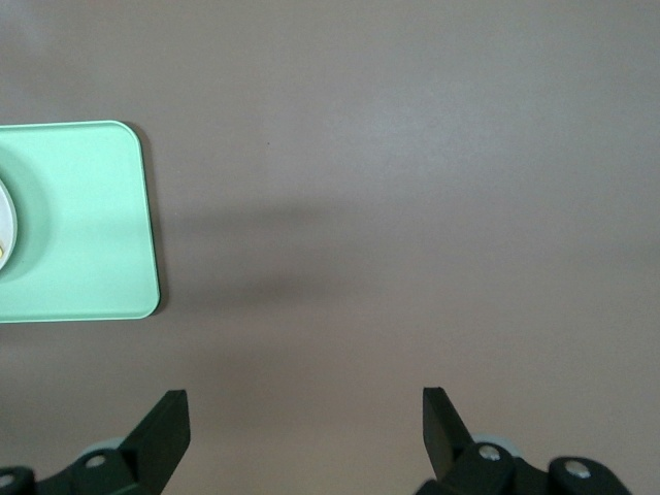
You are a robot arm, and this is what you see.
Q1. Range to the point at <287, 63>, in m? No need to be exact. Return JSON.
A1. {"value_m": 0.49}

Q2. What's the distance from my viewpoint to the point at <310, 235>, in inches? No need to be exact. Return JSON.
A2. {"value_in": 21}

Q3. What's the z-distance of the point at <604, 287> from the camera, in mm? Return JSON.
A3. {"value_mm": 527}

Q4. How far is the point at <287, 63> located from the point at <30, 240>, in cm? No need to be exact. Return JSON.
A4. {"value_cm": 42}

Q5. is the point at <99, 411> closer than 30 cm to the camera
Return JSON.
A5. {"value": false}

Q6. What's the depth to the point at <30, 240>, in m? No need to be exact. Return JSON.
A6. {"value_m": 0.54}

